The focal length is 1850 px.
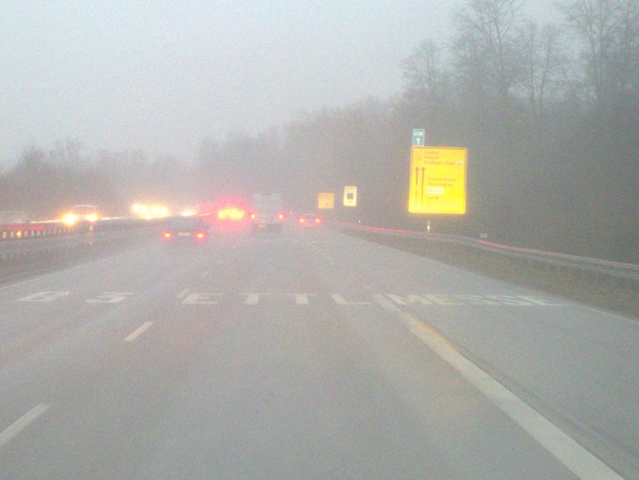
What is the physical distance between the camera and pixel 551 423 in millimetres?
13423

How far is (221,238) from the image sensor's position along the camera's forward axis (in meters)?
68.7

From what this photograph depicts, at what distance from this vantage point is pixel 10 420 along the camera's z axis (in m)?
13.5

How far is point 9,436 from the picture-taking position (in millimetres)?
12034

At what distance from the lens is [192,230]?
6884 cm

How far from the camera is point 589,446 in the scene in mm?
12061

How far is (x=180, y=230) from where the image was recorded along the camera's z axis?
226 feet

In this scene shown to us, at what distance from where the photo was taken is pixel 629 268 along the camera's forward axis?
29.9m

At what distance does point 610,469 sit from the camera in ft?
35.8
